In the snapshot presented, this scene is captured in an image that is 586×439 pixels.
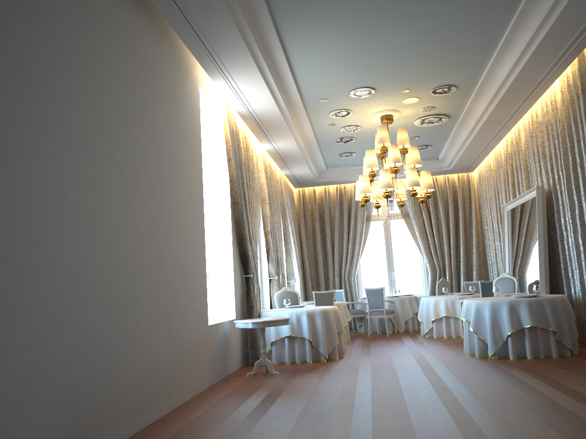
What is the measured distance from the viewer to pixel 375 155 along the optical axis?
30.1ft

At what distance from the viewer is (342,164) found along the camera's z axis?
43.5 feet

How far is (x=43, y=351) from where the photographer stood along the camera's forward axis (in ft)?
10.7

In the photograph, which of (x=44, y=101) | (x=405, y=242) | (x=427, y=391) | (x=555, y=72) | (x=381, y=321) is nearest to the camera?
(x=44, y=101)

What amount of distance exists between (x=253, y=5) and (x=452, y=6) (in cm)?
233

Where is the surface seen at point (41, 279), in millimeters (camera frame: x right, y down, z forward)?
(-1642, 394, 3313)

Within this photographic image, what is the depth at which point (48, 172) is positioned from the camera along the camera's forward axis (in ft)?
11.4

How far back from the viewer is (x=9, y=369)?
2.96m

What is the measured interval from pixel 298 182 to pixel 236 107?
6.01 metres

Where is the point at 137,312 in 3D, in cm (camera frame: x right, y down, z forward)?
(-142, 85, 463)

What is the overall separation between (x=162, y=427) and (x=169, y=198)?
7.74ft

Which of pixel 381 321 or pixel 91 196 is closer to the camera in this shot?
pixel 91 196

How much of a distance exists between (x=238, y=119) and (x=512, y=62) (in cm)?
446

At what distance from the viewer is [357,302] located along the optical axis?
1241 cm

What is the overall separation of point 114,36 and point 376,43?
138 inches

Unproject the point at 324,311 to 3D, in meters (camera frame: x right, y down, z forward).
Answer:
(0.51, 1.50, 8.28)

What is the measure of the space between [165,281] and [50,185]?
2.07 meters

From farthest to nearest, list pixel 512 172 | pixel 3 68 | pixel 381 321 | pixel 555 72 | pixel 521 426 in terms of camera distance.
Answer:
pixel 381 321 → pixel 512 172 → pixel 555 72 → pixel 521 426 → pixel 3 68

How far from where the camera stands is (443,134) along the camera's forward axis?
11.0m

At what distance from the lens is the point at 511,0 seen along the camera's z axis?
5.89 metres

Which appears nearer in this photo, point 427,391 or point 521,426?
point 521,426

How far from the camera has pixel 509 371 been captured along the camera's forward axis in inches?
246

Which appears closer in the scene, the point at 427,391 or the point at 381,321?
the point at 427,391
